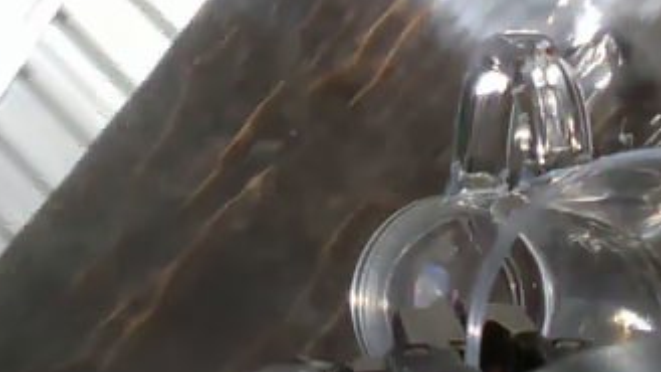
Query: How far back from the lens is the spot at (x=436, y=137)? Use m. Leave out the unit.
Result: 0.48
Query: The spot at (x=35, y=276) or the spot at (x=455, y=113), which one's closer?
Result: spot at (x=455, y=113)
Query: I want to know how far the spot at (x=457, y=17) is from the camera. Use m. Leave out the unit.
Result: 0.46
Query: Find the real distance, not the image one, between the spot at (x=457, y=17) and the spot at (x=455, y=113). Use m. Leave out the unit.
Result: 0.05
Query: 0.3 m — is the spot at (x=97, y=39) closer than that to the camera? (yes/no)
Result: No
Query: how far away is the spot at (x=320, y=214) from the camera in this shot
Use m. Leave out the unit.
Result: 0.50
